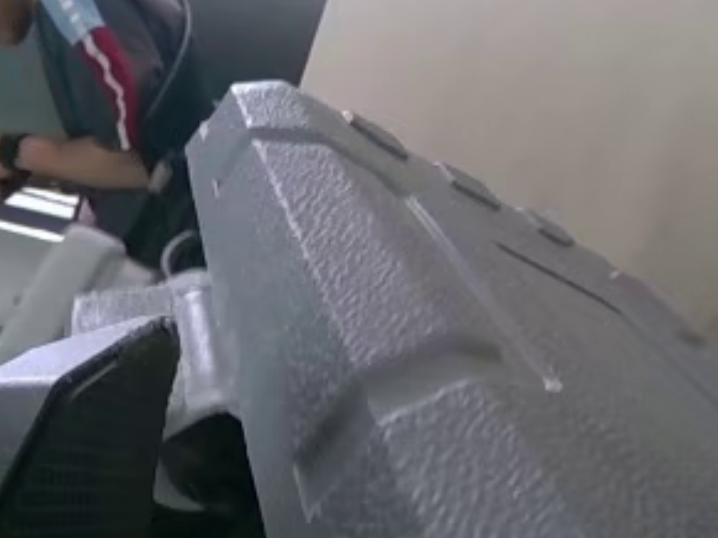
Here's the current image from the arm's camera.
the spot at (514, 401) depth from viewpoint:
9 cm.
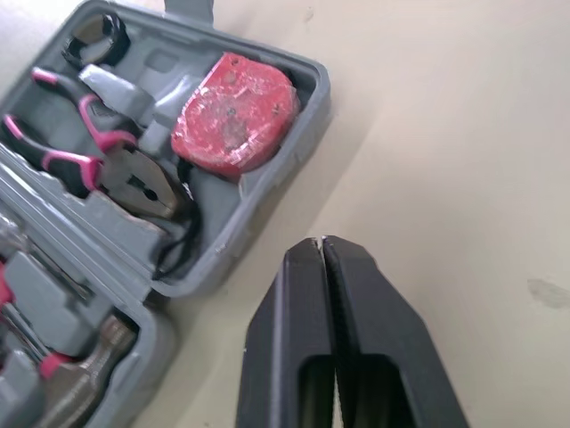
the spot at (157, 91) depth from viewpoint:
20 cm.
